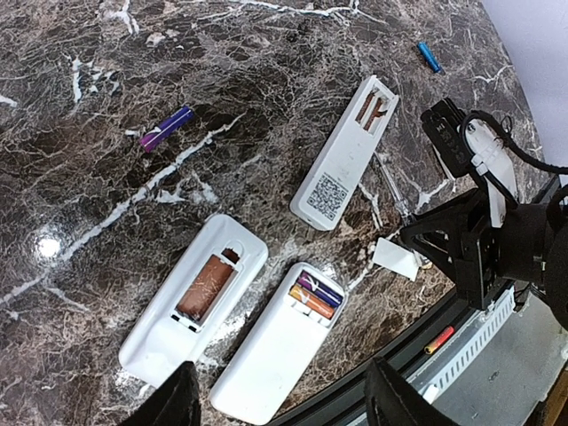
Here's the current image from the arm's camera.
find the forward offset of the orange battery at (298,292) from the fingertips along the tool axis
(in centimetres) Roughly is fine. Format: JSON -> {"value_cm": 12}
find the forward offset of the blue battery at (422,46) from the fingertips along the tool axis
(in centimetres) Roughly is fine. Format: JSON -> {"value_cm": 30}
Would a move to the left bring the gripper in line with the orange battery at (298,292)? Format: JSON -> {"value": false}
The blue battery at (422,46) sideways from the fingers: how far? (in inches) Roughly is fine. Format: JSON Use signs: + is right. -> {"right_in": 7}
